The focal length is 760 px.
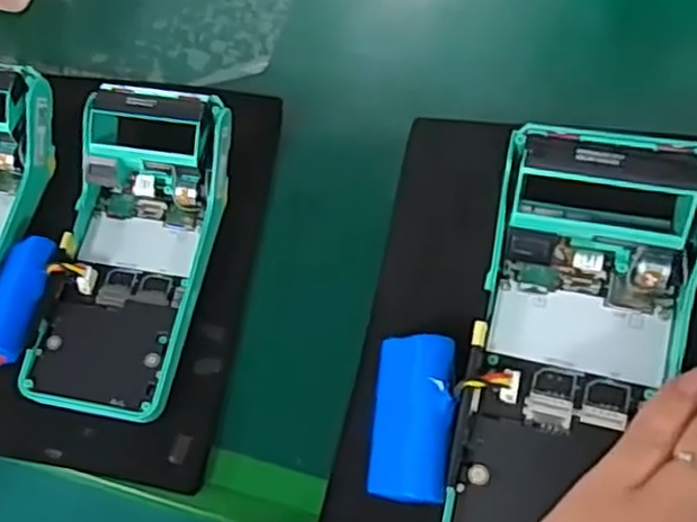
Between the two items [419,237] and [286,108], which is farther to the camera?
[286,108]

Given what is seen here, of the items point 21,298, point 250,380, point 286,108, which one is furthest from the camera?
point 286,108

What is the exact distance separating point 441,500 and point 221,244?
0.18 metres

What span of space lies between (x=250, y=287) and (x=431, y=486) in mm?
157

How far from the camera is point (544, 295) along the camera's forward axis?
33.9 centimetres

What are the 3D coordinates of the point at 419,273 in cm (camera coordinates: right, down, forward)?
(3.2, 0.6, 36.9)

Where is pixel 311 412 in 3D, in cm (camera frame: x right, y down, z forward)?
(-2.3, 8.9, 44.7)

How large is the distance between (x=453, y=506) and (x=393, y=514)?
2.4cm

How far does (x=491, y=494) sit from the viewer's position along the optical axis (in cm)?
31.3

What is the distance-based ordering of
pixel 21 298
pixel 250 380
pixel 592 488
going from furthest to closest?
pixel 250 380
pixel 21 298
pixel 592 488

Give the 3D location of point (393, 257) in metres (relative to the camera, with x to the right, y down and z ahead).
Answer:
(0.020, -0.002, 0.368)

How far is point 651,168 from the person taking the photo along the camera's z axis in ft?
0.96

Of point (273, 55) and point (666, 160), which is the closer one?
point (666, 160)

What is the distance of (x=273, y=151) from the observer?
0.45 meters

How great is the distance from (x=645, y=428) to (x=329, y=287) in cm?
21.2

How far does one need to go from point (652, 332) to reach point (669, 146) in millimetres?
78

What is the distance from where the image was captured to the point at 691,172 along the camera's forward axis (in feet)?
0.95

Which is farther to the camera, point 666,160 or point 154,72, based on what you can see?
point 154,72

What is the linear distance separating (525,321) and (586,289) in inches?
1.10

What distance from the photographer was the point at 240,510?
1.183ft

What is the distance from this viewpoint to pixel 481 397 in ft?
1.07

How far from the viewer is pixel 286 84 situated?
0.48 metres

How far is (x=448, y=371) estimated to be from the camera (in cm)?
32.0
